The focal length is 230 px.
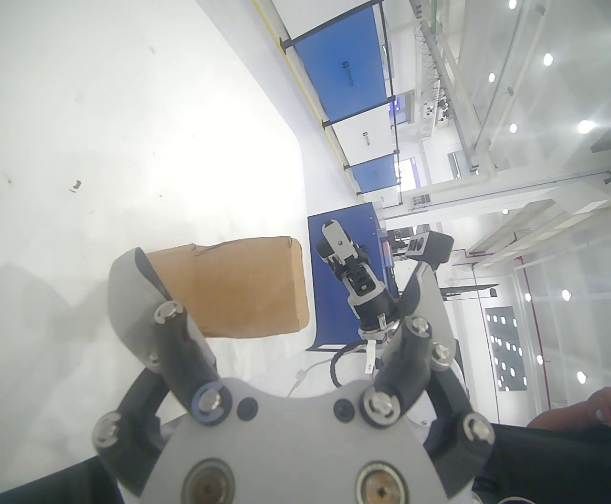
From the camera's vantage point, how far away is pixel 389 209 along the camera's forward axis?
5568 mm

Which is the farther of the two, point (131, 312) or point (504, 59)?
point (504, 59)

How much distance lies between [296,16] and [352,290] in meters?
3.185

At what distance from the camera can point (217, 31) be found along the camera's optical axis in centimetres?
39.2

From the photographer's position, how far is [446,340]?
0.084 metres

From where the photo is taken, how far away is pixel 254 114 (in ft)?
1.555

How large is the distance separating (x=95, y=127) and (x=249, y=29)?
8.667ft

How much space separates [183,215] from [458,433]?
0.967ft

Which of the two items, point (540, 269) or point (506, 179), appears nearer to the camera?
point (506, 179)

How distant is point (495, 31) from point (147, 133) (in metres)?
6.113

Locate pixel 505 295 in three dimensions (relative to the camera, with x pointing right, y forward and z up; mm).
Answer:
(5248, 5484, -1093)

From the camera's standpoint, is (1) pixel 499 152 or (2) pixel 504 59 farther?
(1) pixel 499 152

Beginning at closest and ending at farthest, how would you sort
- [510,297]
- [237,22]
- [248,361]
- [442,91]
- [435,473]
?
[435,473]
[248,361]
[237,22]
[442,91]
[510,297]

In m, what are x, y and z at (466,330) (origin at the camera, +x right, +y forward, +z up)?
(3.907, 5.117, -1.807)

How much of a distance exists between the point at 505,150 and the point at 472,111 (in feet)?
3.810

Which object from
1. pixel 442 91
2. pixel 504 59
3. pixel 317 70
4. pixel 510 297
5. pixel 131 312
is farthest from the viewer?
pixel 510 297

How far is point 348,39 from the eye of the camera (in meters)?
2.438

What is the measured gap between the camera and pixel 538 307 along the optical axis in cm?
497.0

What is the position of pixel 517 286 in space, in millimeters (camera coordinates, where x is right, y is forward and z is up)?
(5568, 5463, -869)

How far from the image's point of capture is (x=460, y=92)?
4.654 meters

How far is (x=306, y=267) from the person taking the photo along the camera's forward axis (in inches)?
23.92

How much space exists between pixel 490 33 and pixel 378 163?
2998mm

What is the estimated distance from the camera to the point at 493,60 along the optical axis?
3.804m
